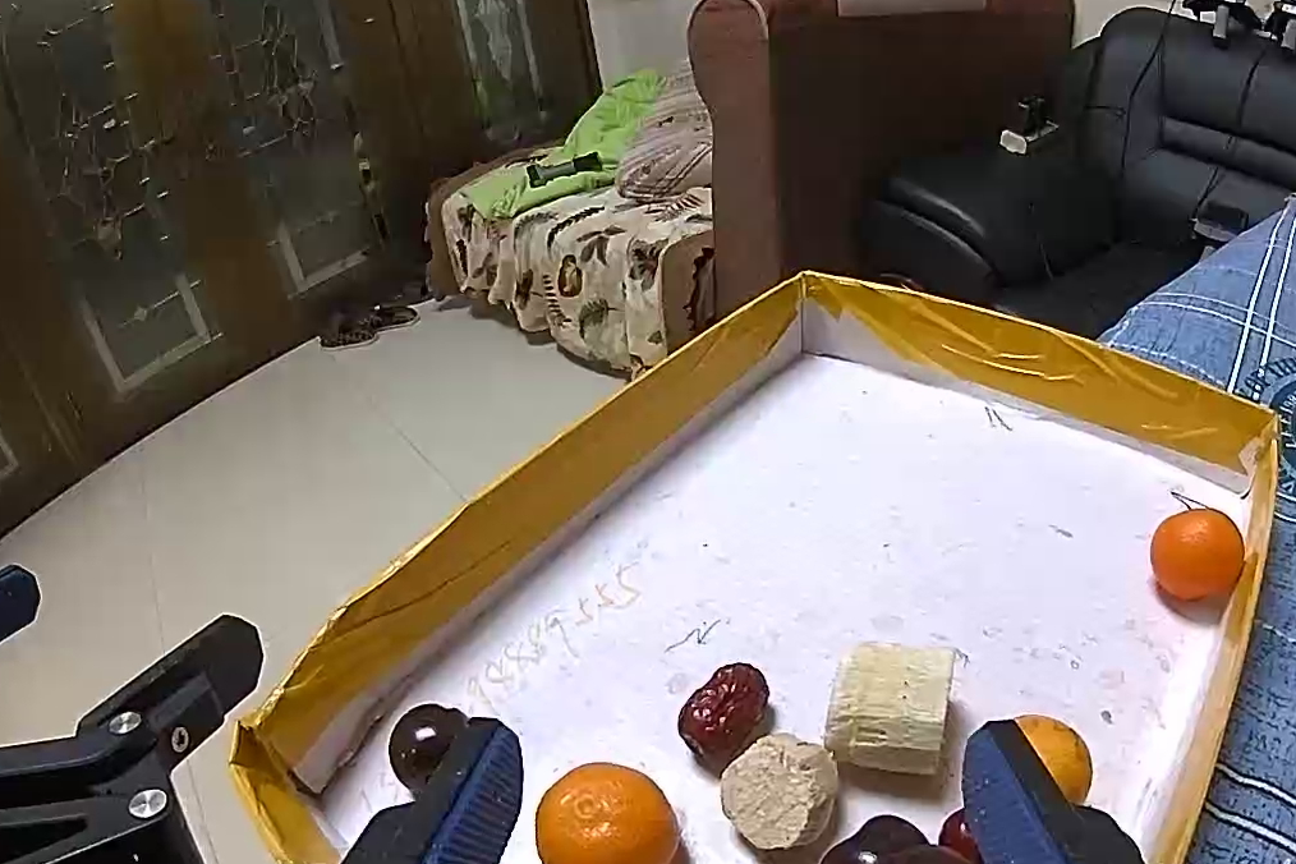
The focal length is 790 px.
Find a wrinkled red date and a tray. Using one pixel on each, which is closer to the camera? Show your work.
Wrinkled red date: at (720, 716), depth ≈ 21.5 cm
Tray: at (855, 462), depth ≈ 31.9 cm
Depths: 21.5 < 31.9
Closer to the camera: wrinkled red date
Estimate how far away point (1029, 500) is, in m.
0.29
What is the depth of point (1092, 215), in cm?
132.9
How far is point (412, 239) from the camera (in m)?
2.71
